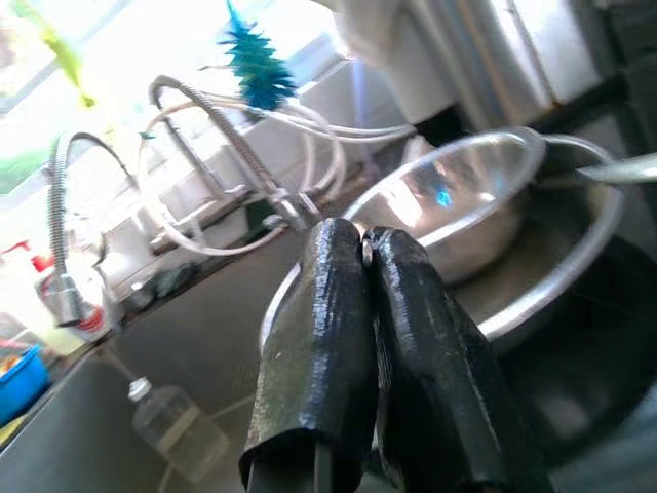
(1) Which one is farther, camera-wise: pixel [369, 100] or pixel [40, 177]?
Solution: pixel [40, 177]
(2) What is the distance between the camera and pixel [479, 63], in inches? Number only.
Solution: 11.7
(3) Check if pixel [189, 162] is closer to camera than pixel [45, 327]. Yes or no?
Solution: yes
(4) Which is farther away in this picture, pixel [72, 133] or pixel [91, 359]?
Solution: pixel [91, 359]
